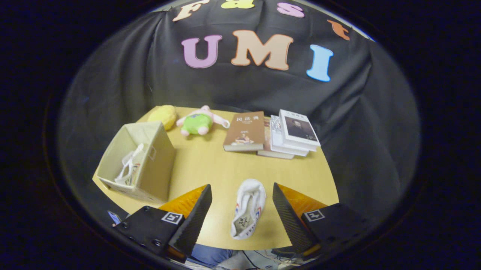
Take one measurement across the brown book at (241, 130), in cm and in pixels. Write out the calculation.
Physical size: about 16.3 cm
Edges: (227, 131), (263, 130)
Size in pixels = sqrt((263 - 227)^2 + (131 - 130)^2) = 36 px
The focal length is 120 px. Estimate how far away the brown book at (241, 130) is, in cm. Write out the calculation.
Depth = focal length * physical size / size in pixels = 120 * 16.3 / 36 = 54.3 cm
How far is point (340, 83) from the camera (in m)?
0.556
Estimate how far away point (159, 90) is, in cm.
83.9
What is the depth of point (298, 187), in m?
0.395
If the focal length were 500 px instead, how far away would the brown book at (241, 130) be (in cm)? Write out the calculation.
Depth = focal length * physical size / size in pixels = 500 * 16.3 / 36 = 226.4 cm
